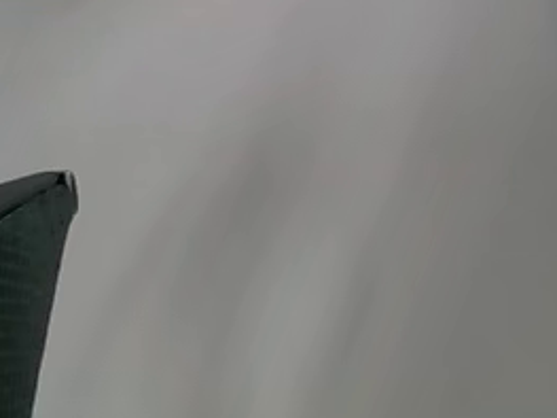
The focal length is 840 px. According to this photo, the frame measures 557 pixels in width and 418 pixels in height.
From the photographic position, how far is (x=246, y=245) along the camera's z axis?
0.19 meters

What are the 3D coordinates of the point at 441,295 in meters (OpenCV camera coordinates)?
(0.034, 0.018, 0.172)

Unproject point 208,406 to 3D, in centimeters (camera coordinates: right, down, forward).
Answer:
(-1.3, 3.8, 16.7)

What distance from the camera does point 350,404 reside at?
16.1 cm

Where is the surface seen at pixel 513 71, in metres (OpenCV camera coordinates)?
(0.061, -0.036, 0.213)

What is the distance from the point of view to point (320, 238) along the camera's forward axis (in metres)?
0.19

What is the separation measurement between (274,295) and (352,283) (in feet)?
0.06

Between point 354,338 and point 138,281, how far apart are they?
5.1 centimetres

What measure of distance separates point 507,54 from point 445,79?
0.74 inches

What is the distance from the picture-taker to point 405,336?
16.8 centimetres

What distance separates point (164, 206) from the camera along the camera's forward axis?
203 mm

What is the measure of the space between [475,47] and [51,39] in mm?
130

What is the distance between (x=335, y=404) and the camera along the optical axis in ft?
0.53

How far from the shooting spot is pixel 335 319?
174mm

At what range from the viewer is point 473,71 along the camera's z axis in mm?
215

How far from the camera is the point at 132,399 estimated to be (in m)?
0.17

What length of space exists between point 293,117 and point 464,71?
47mm

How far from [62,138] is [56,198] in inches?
5.17
